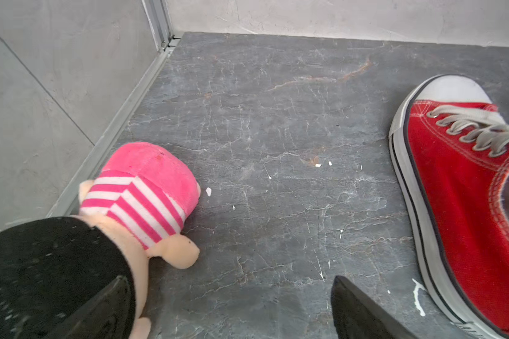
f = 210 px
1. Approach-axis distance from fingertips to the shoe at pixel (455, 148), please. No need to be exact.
Approximately 4 inches.
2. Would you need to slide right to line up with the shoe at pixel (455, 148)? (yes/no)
Yes.
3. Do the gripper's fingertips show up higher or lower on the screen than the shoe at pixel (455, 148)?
Lower.
